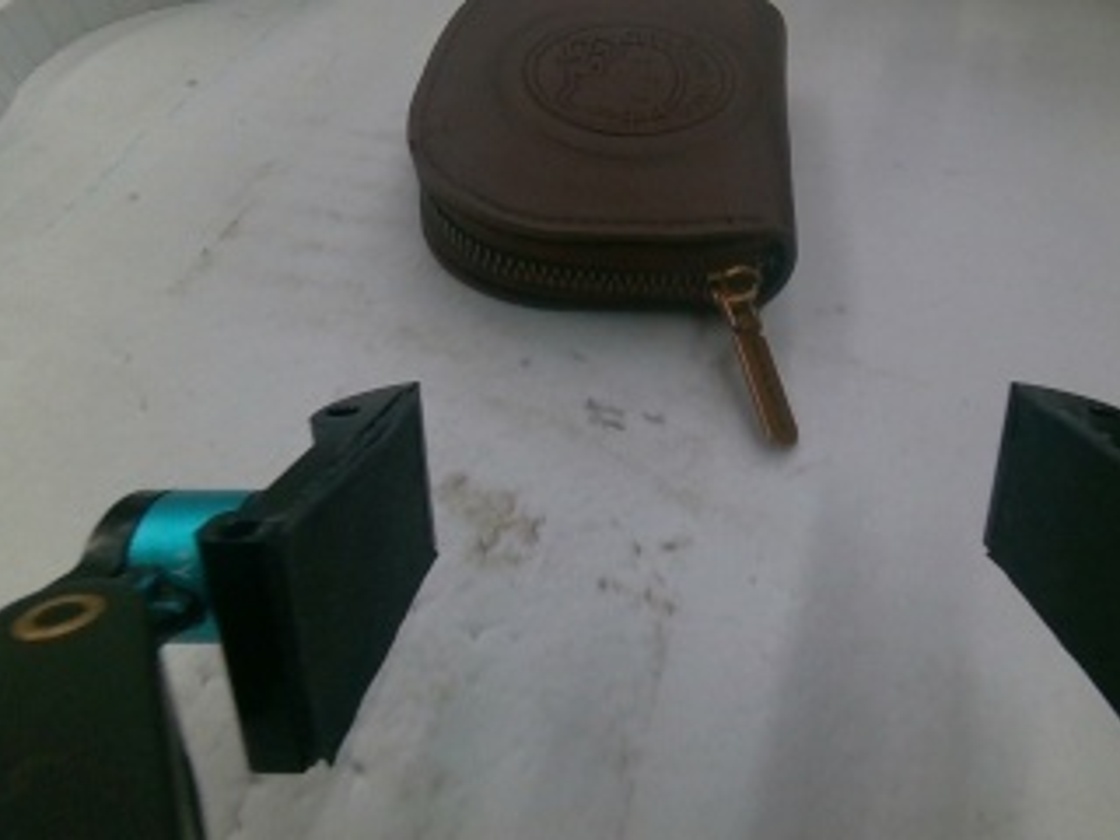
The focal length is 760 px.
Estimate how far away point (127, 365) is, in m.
0.15
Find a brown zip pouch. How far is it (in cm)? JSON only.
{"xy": [600, 120], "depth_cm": 16.3}
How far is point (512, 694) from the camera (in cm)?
11.8
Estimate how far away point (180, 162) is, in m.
0.19
